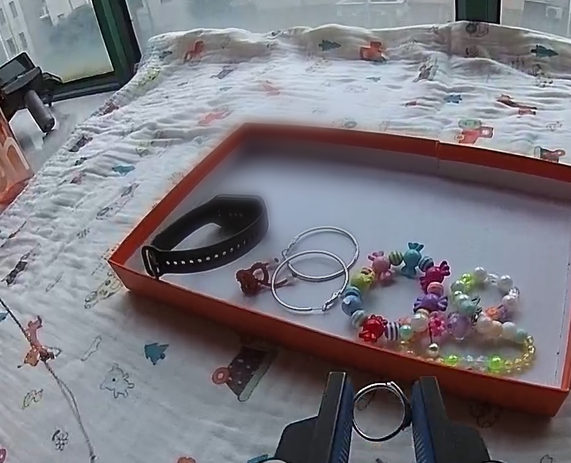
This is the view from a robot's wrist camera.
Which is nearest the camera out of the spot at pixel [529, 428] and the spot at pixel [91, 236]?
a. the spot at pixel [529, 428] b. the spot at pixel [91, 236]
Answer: a.
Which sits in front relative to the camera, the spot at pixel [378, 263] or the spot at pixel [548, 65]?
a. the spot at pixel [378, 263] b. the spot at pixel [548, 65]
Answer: a.
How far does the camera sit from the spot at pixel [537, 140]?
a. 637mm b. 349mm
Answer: b.
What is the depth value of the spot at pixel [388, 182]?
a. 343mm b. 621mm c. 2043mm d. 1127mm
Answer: a.
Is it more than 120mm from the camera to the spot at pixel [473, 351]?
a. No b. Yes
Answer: b.
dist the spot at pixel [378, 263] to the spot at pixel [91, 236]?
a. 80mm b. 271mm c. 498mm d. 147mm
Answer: b.
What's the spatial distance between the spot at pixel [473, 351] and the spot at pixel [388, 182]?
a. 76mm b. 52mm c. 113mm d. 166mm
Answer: d.
